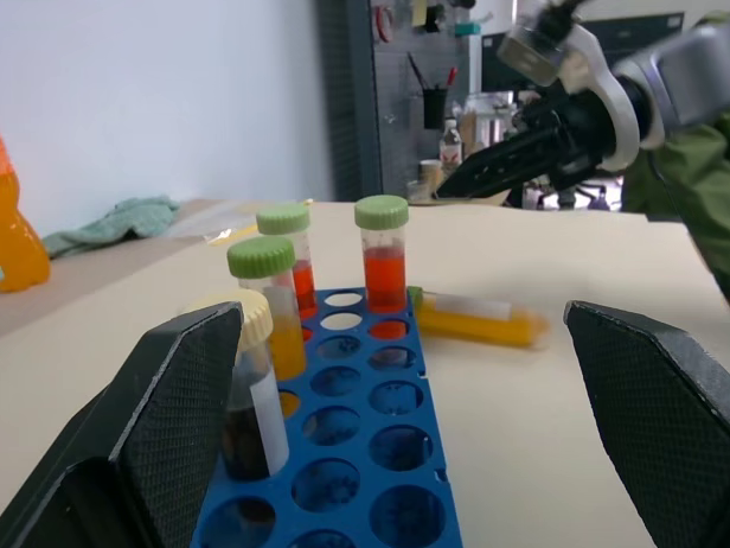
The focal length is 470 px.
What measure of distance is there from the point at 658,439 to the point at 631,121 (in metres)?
0.271

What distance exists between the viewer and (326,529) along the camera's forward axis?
0.161m

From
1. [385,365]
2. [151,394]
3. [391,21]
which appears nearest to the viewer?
[151,394]

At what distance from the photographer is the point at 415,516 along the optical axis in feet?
0.575

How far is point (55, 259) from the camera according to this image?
641 millimetres

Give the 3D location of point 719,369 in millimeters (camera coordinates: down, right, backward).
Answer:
(14, 51, -67)

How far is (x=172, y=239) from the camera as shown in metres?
0.691

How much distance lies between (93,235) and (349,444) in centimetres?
60.2

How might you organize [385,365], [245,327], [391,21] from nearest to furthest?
[245,327] → [385,365] → [391,21]

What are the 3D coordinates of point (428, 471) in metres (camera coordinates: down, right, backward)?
(0.077, 0.025, -0.181)

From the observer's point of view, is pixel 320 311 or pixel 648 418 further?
pixel 320 311

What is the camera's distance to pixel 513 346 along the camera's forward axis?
338 mm

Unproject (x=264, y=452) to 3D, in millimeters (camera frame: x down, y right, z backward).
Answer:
(70, -39, -182)

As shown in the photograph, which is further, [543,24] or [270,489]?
[543,24]

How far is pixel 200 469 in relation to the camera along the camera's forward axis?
0.076m

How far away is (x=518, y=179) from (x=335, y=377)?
0.168 m

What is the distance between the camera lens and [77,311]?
47.2 centimetres

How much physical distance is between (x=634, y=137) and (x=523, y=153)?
0.068 meters

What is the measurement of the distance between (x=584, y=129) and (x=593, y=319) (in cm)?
24.3

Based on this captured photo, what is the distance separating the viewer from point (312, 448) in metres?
0.199

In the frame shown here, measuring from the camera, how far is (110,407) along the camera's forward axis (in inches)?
2.42

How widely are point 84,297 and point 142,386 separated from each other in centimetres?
52.4

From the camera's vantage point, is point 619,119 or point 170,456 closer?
point 170,456
